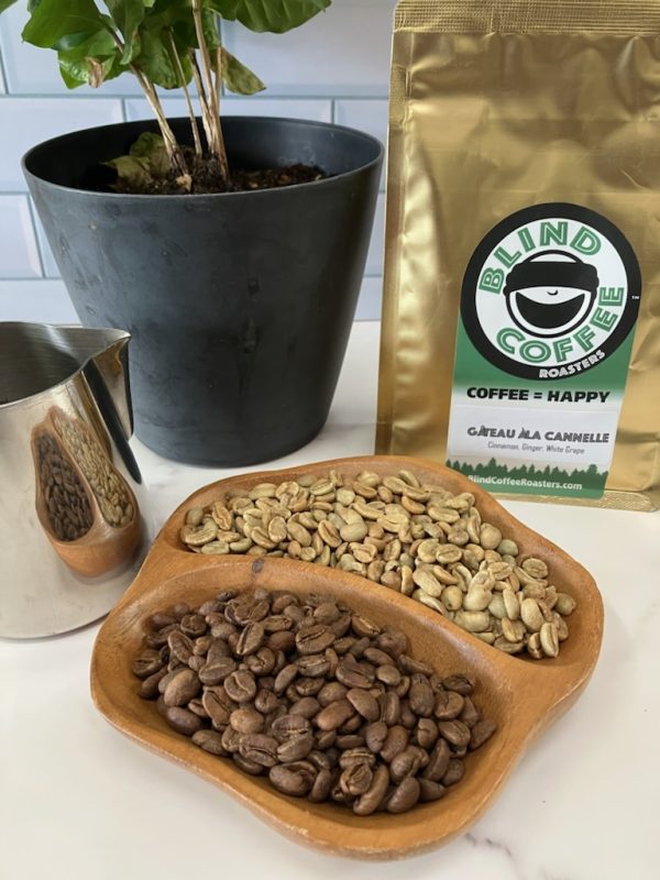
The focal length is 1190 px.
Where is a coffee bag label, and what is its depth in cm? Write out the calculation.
Location: (542, 352)
Edge pixels: (523, 493), (564, 205)
Apparent size = sqrt((564 - 523)**2 + (493 - 205)**2) = 291 px
True size ~ 10.3 cm
Distance = focal length * true size / apparent size = 1190 * 10.3 / 291 = 42.1 cm
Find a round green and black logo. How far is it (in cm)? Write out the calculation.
Location: (551, 290)
Edge pixels: (476, 348), (624, 238)
Apparent size = sqrt((624 - 476)**2 + (348 - 238)**2) = 184 px
True size ~ 6.4 cm
Distance = focal length * true size / apparent size = 1190 * 6.4 / 184 = 41.4 cm
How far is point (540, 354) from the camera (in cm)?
42.3
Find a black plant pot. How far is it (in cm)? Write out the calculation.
Location: (218, 282)
Edge pixels: (116, 127), (317, 430)
Apparent size = sqrt((317 - 116)**2 + (430 - 127)**2) = 364 px
True size ~ 12.9 cm
Distance = focal length * true size / apparent size = 1190 * 12.9 / 364 = 42.2 cm
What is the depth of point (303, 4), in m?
0.41
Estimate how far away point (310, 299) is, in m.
0.43
